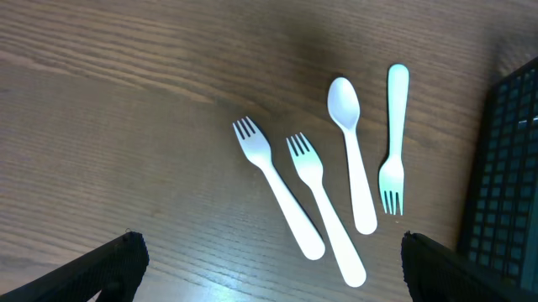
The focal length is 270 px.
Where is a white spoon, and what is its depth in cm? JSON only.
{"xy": [345, 109], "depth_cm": 28.6}
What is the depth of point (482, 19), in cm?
31.1
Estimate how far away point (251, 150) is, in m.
0.278
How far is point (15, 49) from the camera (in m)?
0.295
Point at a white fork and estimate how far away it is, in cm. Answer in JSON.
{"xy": [253, 142], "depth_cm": 27.9}
